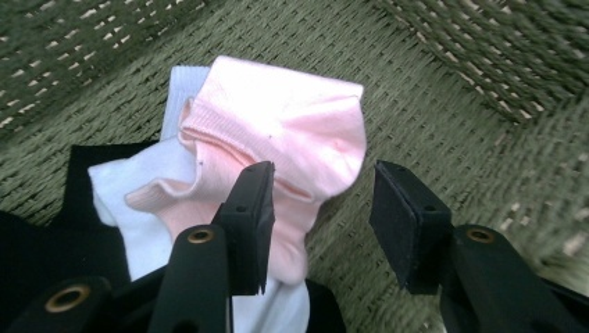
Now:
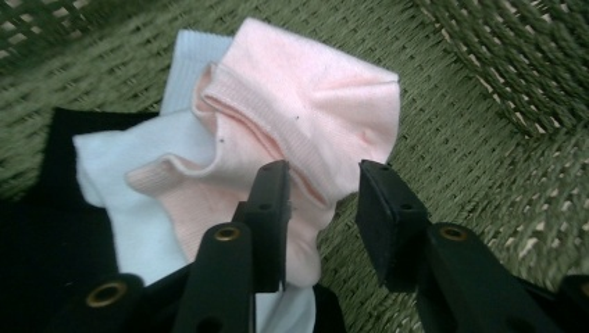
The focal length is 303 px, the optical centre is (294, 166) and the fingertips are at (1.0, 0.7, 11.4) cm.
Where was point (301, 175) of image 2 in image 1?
[280, 182]
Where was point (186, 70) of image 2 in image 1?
[180, 100]
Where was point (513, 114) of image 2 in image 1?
[497, 103]
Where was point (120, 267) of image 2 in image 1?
[131, 276]
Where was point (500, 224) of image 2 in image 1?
[483, 209]
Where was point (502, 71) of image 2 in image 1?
[478, 64]
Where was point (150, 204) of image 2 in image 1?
[153, 220]
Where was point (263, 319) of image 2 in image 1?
[255, 317]
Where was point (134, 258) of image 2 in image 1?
[143, 268]
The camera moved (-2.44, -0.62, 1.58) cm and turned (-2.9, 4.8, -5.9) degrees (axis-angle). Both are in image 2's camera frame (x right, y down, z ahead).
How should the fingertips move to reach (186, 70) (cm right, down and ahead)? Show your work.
In image 1: (180, 100)
Lens distortion: small
Without the rotation = (180, 100) rotated by (2.9, -4.8, 5.9) degrees = (157, 68)
Shift in x = 157 - 186 = -29 px
Pixels from centre = 157 - 294 = -137 px
Depth = (focal length * move right - pixels from centre * move ahead) / shift = (303 * (-2.44) - (-137) * 1.58) / (-29) = (-739.32 - (-216.46)) / (-29) = -522.86 / (-29) = 18.0 cm
Right of the camera = (x - centre x) * depth / focal length = (186 - 294) * 18.0 / 303 = -6.4 cm
Down from the camera = (y - centre y) * depth / focal length = (70 - 166) * 18.0 / 303 = -5.7 cm
Offset = (right, down, depth) - fingertips = (-6.4, -5.7, 18.0) - (1.0, 0.7, 11.4) = (-7.4, -6.4, 6.6) cm
Between the fingers? no
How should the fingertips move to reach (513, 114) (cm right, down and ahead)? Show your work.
In image 1: (497, 103)
Lens distortion: small
Without the rotation = (497, 103) rotated by (2.9, -4.8, 5.9) degrees = (470, 110)
Shift in x = 470 - 513 = -43 px
Pixels from centre = 470 - 294 = 176 px
Depth = (focal length * move right - pixels from centre * move ahead) / shift = (303 * (-2.44) - 176 * 1.58) / (-43) = (-739.32 - 278.08) / (-43) = -1017.4 / (-43) = 23.7 cm
Right of the camera ~ 17.3 cm
Down from the camera ~ -4.2 cm
Offset = (right, down, depth) - fingertips = (17.3, -4.2, 23.7) - (1.0, 0.7, 11.4) = (16.3, -4.9, 12.3) cm
Between the fingers? no
